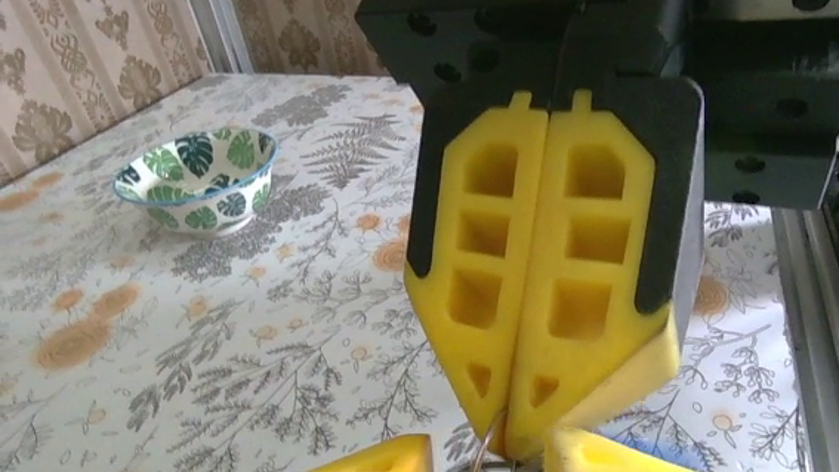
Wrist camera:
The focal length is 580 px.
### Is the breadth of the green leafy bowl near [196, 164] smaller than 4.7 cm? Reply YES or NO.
NO.

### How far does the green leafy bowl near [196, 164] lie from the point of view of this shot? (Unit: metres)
0.49 m.

